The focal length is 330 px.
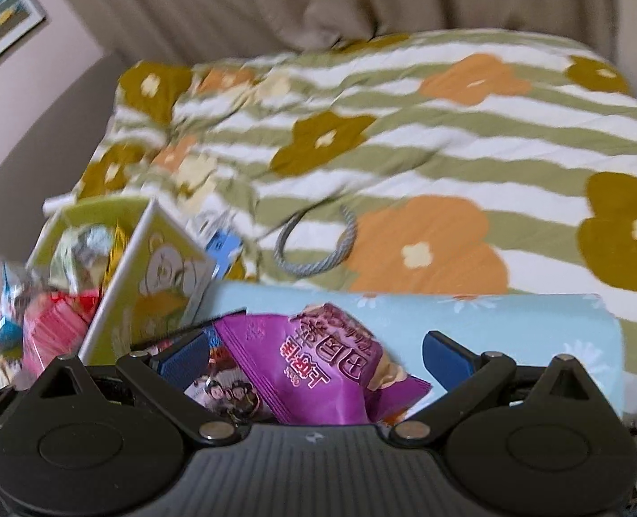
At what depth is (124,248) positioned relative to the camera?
0.286 m

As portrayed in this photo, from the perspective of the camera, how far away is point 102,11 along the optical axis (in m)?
0.991

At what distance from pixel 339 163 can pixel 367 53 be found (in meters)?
0.487

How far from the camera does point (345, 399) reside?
0.175m

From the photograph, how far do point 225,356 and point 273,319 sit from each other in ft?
0.178

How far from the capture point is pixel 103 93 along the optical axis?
1.169 metres

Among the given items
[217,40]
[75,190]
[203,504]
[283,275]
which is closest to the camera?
[203,504]

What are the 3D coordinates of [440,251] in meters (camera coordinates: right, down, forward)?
(0.188, -0.011, 0.491)

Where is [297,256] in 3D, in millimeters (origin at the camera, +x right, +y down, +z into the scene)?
(-37, -5, 594)

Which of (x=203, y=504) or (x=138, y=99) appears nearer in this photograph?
(x=203, y=504)

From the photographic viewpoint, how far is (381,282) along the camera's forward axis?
0.499 metres

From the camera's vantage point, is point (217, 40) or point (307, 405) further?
point (217, 40)

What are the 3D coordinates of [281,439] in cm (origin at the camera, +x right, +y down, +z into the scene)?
(-0.7, 3.4, 5.5)

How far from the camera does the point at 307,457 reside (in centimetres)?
5.1

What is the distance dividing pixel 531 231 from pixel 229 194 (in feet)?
2.001

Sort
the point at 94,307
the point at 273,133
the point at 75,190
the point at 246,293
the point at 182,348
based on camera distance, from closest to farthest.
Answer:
1. the point at 182,348
2. the point at 94,307
3. the point at 246,293
4. the point at 273,133
5. the point at 75,190

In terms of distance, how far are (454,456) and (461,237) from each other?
492mm

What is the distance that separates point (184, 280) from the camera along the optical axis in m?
0.327

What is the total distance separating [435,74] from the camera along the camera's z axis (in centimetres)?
72.2

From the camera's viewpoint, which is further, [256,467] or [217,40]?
[217,40]

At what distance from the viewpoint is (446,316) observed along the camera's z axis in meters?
0.263

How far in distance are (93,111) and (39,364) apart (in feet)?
4.609

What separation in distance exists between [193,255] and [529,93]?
759 millimetres
